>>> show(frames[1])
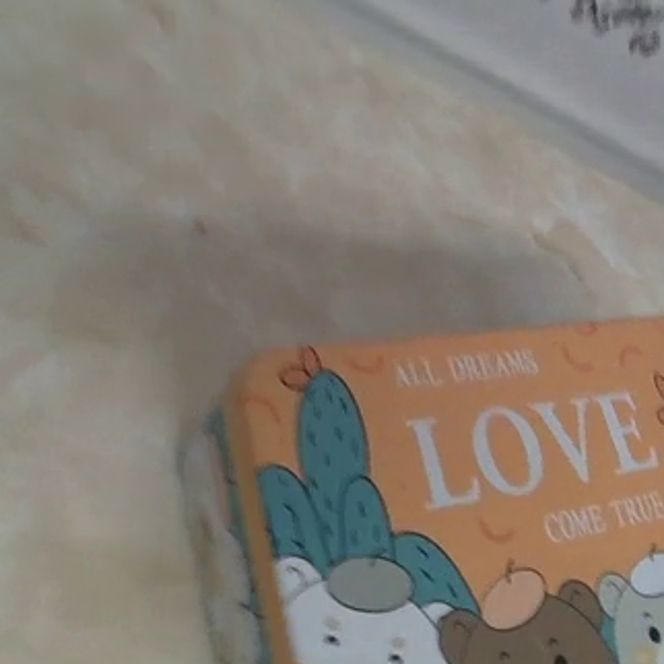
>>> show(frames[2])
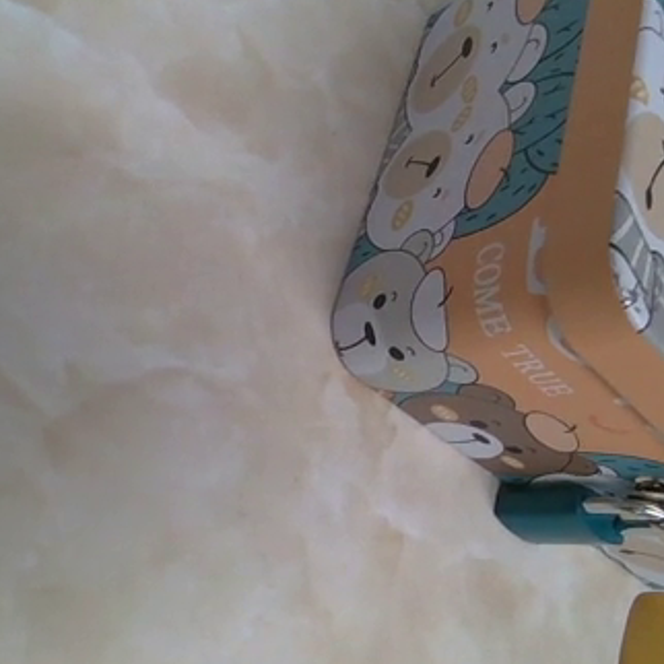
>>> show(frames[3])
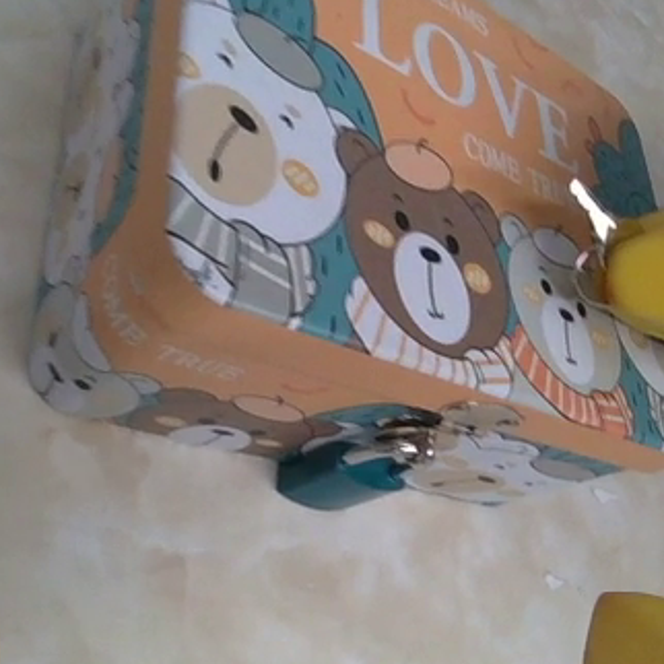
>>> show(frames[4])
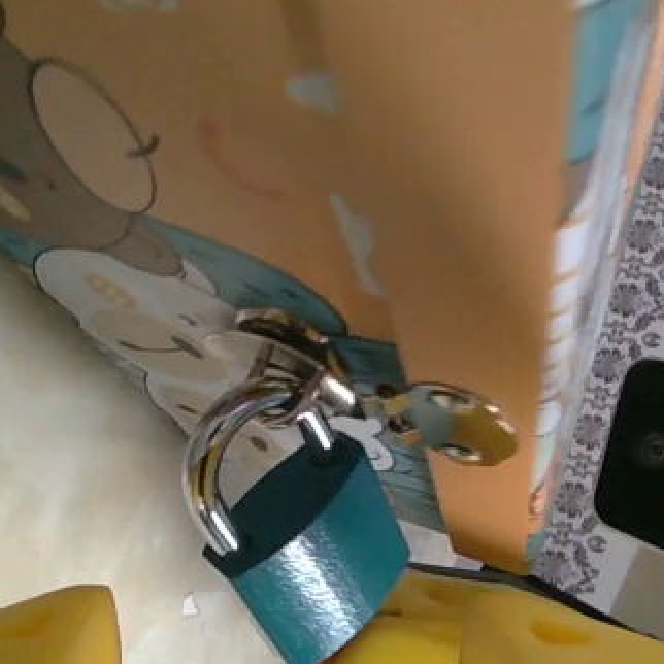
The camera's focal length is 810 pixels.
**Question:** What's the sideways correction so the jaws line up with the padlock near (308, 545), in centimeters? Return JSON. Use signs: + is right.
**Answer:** {"right_cm": 0.2}

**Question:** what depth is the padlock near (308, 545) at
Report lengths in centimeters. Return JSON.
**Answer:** {"estimate_cm": 10.2}

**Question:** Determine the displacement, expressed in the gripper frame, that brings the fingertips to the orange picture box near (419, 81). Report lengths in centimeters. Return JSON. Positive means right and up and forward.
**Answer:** {"right_cm": 0.8, "up_cm": 6.4, "forward_cm": -1.7}

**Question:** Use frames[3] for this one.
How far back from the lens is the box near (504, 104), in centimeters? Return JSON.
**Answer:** {"estimate_cm": 22.3}

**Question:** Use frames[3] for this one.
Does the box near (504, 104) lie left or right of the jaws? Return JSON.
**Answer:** {"estimate": "right"}

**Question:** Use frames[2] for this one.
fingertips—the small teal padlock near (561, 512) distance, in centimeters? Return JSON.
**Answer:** {"estimate_cm": 13.4}

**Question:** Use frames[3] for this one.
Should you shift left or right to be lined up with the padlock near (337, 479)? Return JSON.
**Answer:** {"estimate": "right"}

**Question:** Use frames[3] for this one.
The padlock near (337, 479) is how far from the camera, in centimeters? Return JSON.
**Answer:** {"estimate_cm": 20.2}

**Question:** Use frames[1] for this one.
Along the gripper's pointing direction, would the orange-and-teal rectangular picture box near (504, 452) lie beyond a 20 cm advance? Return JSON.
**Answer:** {"estimate": false}

